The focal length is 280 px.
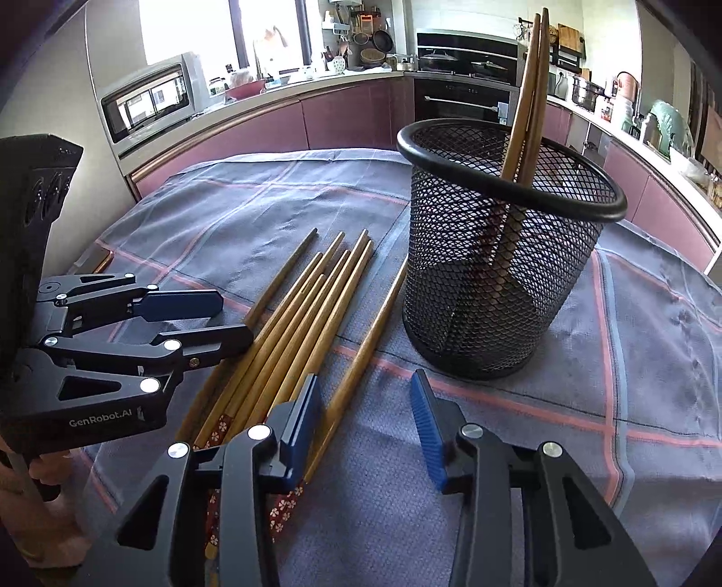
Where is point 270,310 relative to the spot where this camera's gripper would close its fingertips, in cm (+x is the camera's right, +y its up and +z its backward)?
(-5.7, 3.8, -3.5)

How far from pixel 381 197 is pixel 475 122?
0.14 meters

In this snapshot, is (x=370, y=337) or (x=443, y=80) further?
(x=443, y=80)

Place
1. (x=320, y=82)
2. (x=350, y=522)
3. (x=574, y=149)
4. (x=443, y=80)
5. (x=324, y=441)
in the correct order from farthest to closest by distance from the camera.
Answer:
(x=443, y=80)
(x=574, y=149)
(x=320, y=82)
(x=324, y=441)
(x=350, y=522)

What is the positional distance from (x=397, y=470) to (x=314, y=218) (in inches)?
7.77

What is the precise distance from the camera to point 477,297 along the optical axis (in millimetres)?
92

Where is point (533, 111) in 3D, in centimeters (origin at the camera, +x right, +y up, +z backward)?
(7.9, 9.4, -8.4)

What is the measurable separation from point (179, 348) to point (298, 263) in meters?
0.11

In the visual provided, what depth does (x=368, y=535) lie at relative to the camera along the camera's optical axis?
85 mm

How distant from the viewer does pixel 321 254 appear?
191mm

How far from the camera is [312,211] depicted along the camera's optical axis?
23.1 centimetres

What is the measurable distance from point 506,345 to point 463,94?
2.32m

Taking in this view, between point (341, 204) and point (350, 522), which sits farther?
point (341, 204)

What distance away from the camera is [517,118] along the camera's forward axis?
3.48 inches

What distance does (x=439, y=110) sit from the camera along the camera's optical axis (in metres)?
1.72

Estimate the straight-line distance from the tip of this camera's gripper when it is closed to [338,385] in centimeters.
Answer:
1.3

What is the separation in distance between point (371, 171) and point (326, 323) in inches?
7.69

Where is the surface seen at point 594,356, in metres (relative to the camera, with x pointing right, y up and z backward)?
(0.138, -0.026, -0.121)

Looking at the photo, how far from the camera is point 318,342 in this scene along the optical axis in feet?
0.47

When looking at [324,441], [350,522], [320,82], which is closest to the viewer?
[350,522]

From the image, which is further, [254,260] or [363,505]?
[254,260]

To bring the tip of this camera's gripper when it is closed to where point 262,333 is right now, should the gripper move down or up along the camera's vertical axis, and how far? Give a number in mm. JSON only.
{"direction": "up", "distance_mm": 25}

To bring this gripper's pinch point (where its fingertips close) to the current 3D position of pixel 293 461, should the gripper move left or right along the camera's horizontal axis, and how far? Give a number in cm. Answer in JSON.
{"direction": "left", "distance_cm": 2.0}

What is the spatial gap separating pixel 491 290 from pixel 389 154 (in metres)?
0.26

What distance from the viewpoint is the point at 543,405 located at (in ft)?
0.36

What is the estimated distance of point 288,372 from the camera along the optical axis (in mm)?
133

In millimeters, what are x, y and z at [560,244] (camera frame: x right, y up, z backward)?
(60, 21, -66)
